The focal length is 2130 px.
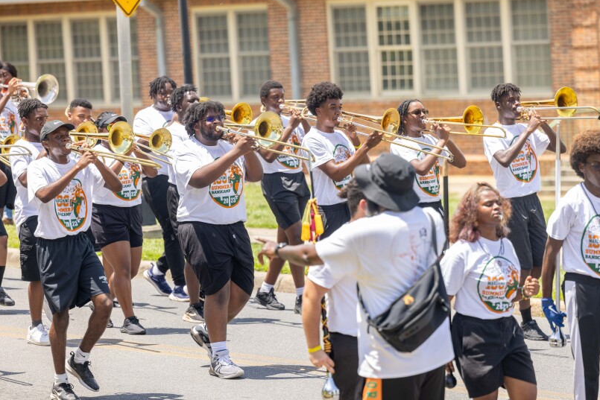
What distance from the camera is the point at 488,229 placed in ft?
40.0

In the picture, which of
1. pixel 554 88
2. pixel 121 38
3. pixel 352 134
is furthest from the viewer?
pixel 554 88

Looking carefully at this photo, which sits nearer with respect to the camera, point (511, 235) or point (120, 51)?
point (511, 235)

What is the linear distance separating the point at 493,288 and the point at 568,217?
1.62 m

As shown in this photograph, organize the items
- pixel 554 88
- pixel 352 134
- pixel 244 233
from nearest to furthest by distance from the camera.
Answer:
pixel 244 233 < pixel 352 134 < pixel 554 88

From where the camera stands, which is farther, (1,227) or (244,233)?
(1,227)

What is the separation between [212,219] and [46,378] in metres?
1.75

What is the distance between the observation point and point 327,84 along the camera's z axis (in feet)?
59.9

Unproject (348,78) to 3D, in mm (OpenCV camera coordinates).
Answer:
(1028, -2579, 45281)

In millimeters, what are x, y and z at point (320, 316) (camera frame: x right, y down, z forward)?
(111, 623, 11351)

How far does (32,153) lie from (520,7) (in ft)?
83.4

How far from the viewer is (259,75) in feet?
153

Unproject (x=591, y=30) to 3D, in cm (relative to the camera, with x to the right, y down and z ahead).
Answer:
(555, -322, 4065)

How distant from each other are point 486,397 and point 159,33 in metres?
35.8

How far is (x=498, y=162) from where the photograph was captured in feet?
60.0

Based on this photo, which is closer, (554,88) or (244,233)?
(244,233)

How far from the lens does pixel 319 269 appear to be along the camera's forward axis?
34.6 ft

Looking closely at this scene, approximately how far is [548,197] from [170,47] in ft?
41.8

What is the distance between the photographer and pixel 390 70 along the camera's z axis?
4466 cm

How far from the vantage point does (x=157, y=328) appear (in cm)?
1963

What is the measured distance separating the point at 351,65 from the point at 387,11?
1.70 metres

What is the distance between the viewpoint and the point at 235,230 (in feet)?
53.6

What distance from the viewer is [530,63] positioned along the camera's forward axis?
4246cm
